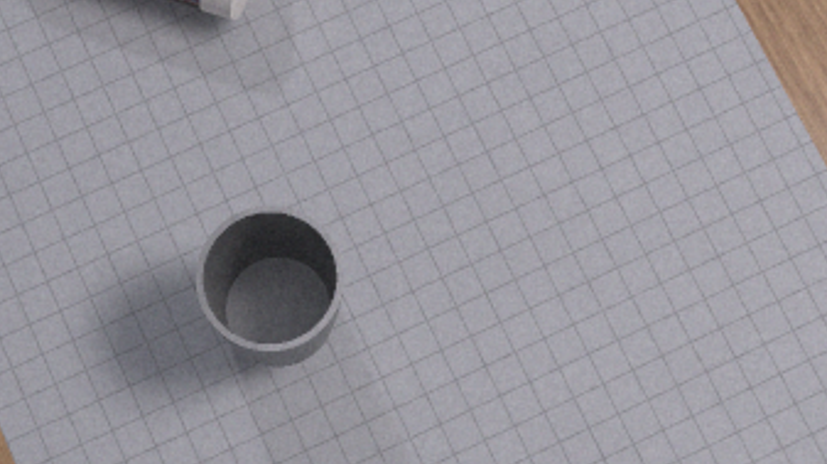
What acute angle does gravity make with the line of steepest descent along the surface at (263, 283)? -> about 90 degrees
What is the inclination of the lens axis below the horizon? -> about 78 degrees
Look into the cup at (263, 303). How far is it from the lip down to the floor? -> about 0.081 metres
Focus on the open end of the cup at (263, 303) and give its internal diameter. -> about 0.053 metres
